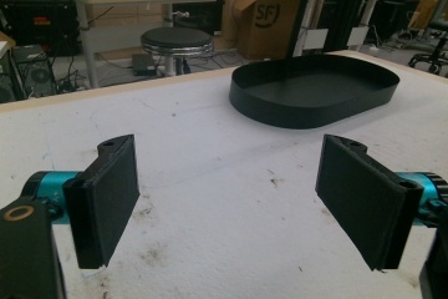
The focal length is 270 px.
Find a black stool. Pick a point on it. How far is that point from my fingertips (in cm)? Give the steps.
Where the fingertips would meet: pixel (227, 167), depth ≈ 11.4 cm
Black stool: pixel (176, 42), depth ≈ 106.7 cm
Forward = object depth - fingertip depth = 106.7 - 11.4 = 95.3 cm
Right of the fingertips ≈ -12.1 cm
Down from the fingertips ≈ -42.9 cm
Straight-line distance = √(forward² + right² + down²) = √(95.3² + (-12.1)² + (-42.9)²) = 105.2 cm
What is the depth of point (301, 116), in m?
0.319
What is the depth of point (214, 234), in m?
0.199
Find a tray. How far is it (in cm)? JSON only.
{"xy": [300, 92], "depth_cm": 42.6}
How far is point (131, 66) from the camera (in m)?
2.283
